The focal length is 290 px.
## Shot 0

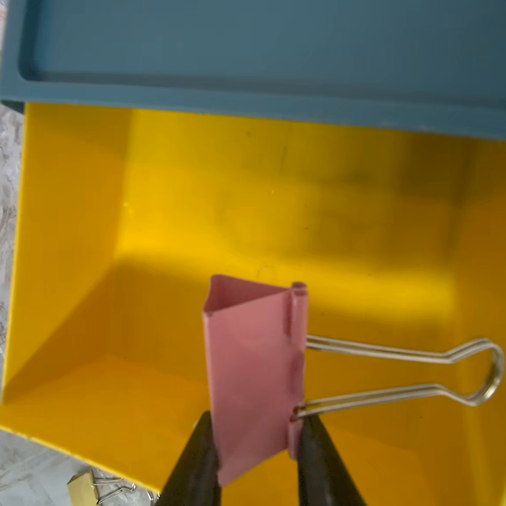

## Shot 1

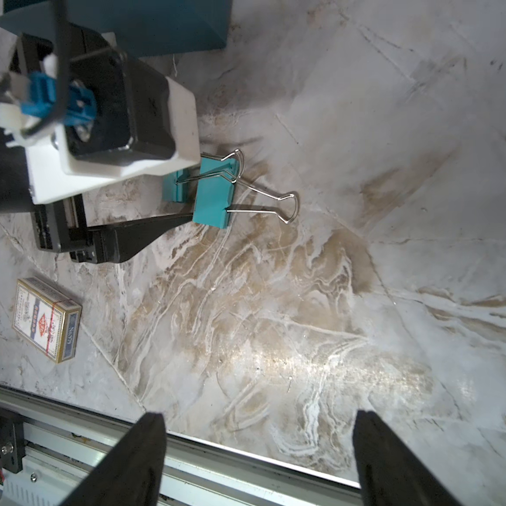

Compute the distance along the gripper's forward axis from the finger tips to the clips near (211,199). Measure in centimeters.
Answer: About 15.9 centimetres, forward only.
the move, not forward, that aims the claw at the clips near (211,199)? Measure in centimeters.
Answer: Slide 4.1 centimetres to the left and 2.6 centimetres up.
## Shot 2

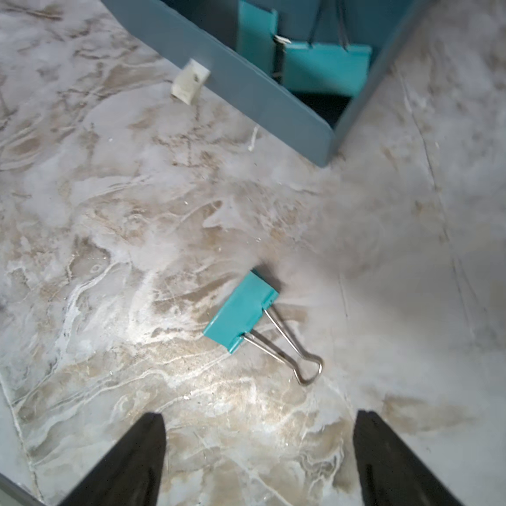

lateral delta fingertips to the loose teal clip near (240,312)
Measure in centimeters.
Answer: Estimate: 1.5 centimetres to the left.
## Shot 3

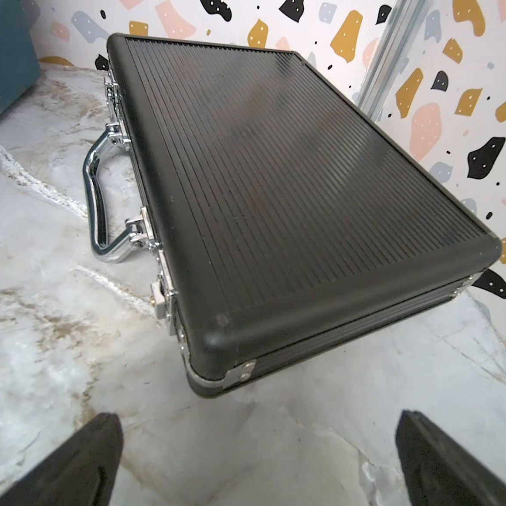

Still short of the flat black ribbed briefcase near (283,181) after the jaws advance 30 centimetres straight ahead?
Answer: no
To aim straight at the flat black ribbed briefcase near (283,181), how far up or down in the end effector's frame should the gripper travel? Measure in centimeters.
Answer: 4.8 centimetres up in the tool frame.
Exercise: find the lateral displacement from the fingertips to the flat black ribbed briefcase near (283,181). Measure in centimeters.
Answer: It comes to 1.2 centimetres to the right.
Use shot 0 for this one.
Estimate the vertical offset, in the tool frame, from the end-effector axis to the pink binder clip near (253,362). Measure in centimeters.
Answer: Move 2.9 centimetres up.
